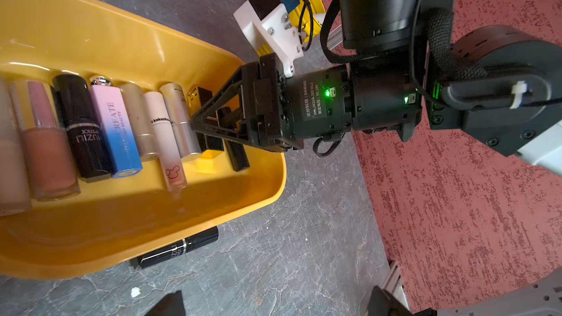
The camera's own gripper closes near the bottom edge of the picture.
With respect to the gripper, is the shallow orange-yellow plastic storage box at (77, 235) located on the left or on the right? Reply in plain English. For alignment with the shallow orange-yellow plastic storage box at (77, 235), the direction of travel is left.
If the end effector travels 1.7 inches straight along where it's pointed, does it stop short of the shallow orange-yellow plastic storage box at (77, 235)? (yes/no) Yes.
